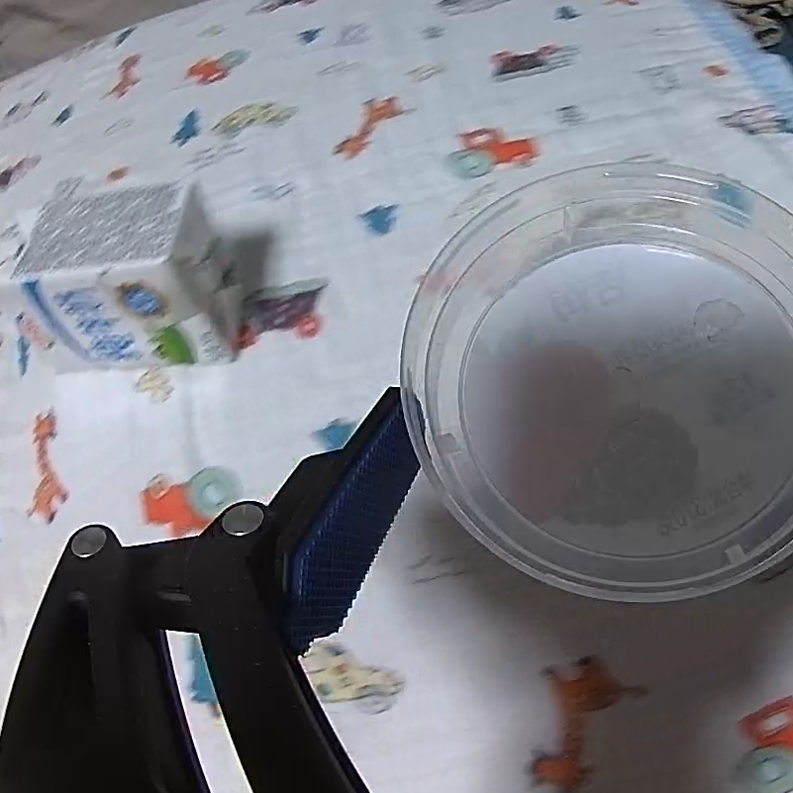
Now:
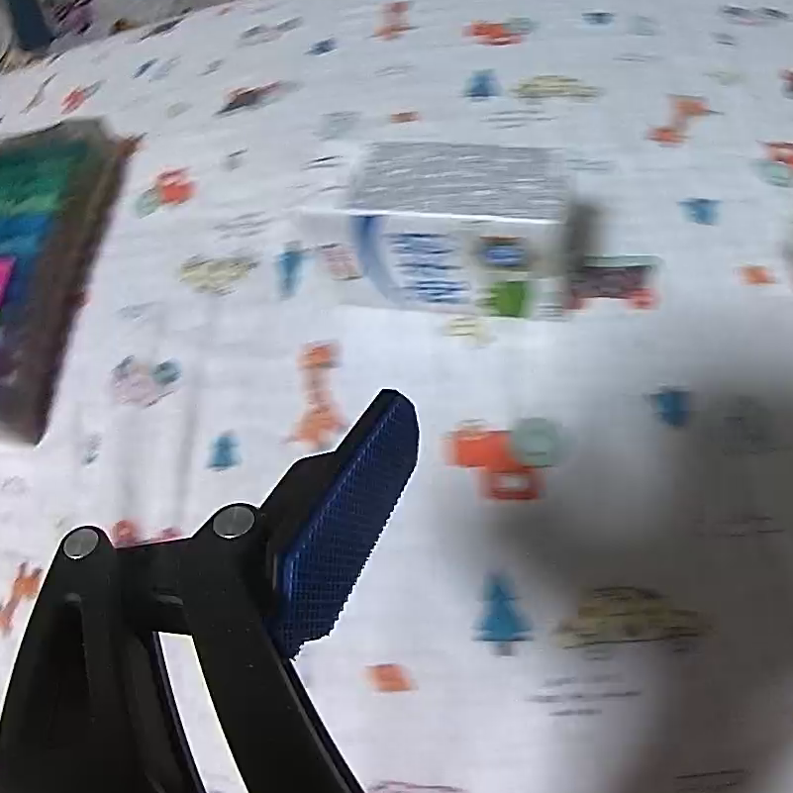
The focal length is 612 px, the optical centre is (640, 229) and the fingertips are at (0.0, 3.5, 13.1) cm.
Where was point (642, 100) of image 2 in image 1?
[335, 112]
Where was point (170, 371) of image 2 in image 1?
out of view
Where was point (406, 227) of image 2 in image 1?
[58, 287]
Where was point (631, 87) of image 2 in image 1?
[326, 101]
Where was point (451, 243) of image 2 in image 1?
[97, 296]
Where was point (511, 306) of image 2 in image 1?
[180, 352]
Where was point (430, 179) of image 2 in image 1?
[74, 235]
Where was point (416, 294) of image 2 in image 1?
[102, 353]
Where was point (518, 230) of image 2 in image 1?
[137, 273]
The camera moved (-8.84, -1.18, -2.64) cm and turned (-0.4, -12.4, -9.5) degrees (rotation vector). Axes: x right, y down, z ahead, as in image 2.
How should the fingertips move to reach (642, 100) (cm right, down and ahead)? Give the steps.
In image 1: (335, 112)
Lens distortion: too large to triangulate
Depth by eye ≈ 35.9 cm
Right of the camera = (x - centre x) × depth / focal length = (642 - 640) × 35.9 / 612 = 0.1 cm
Down from the camera = (y - centre y) × depth / focal length = (100 - 229) × 35.9 / 612 = -7.6 cm
From the fingertips = (right, down, depth) - fingertips = (0.1, -7.6, 35.9) - (0.0, 3.5, 13.1) = (0.1, -11.1, 22.8) cm
Between the fingers? no
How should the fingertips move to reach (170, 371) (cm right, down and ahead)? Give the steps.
In image 1: out of view, so can't triangulate
Depth by eye ≈ 22.0 cm
Right of the camera ≈ -22.2 cm
Down from the camera ≈ 6.7 cm
From the fingertips = (right, down, depth) - fingertips = (-22.2, 6.7, 22.0) - (0.0, 3.5, 13.1) = (-22.2, 3.2, 8.9) cm
Between the fingers? no
